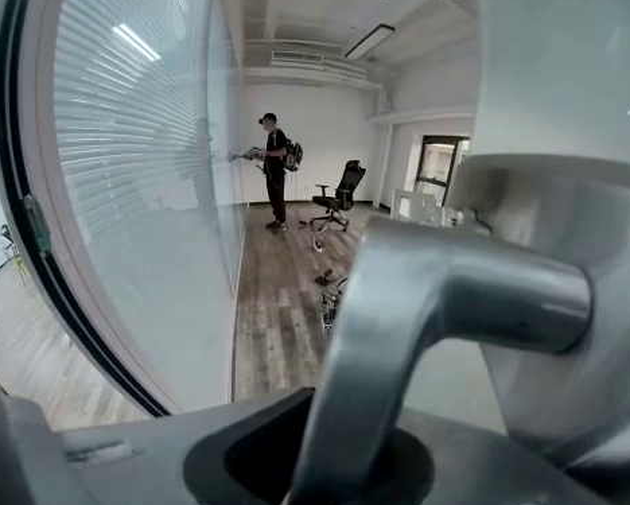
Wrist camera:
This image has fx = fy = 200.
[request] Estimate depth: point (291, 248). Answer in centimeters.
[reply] 258.1 cm
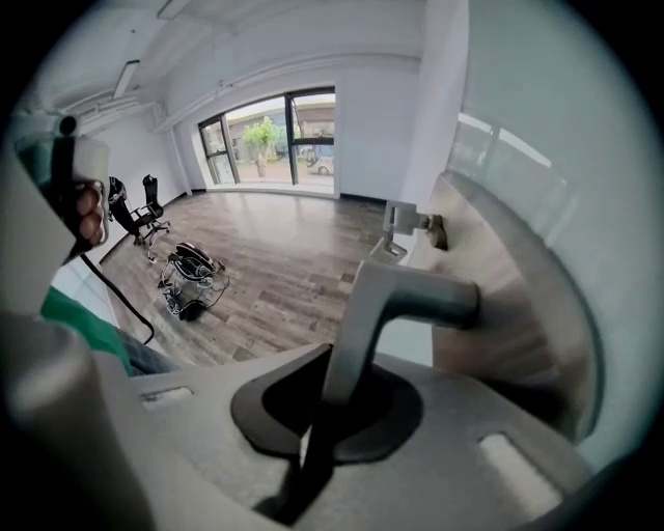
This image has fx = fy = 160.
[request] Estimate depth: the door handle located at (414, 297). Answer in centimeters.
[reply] 6.0 cm
